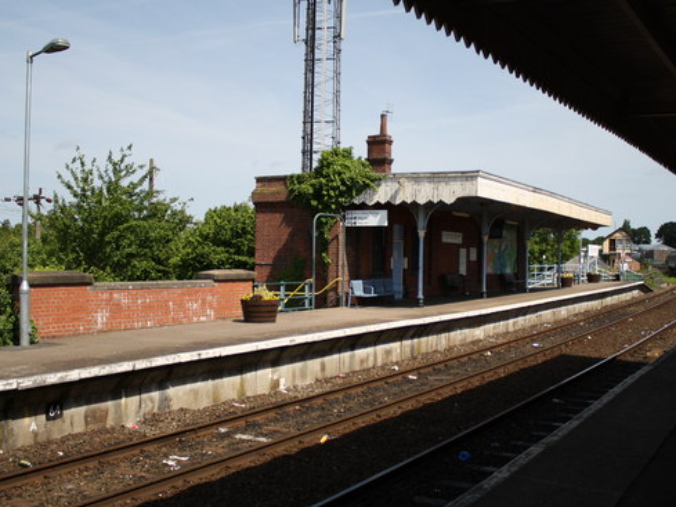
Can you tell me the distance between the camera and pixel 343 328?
12880 millimetres

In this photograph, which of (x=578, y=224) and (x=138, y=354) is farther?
(x=578, y=224)

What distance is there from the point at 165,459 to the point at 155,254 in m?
16.3

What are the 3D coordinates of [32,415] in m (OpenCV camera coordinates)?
(-3.47, 1.84, 7.97)

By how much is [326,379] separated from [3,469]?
6.24m

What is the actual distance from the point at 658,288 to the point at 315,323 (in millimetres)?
37945

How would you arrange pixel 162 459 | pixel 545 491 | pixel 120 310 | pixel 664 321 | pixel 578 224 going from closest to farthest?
1. pixel 545 491
2. pixel 162 459
3. pixel 120 310
4. pixel 664 321
5. pixel 578 224

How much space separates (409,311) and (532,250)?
3282cm

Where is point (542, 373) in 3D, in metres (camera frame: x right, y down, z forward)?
(3.77, 2.21, 12.58)

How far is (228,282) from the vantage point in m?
15.2

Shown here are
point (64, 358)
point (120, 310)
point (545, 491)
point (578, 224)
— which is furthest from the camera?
point (578, 224)

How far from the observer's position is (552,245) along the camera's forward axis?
166 ft

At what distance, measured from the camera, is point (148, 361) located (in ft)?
29.1

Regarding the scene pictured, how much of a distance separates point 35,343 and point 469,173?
11.1 m

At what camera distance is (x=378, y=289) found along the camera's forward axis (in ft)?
65.9

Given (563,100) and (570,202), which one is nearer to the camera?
(563,100)

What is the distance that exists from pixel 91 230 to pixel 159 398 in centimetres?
1365

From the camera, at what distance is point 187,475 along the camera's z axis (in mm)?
6607

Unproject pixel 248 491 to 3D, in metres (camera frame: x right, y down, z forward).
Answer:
(-0.82, 2.16, 6.29)

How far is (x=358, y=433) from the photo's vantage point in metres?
8.36

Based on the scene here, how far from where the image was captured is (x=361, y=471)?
269 inches

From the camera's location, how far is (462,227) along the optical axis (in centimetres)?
2416

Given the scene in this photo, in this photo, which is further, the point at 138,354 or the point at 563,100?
the point at 138,354
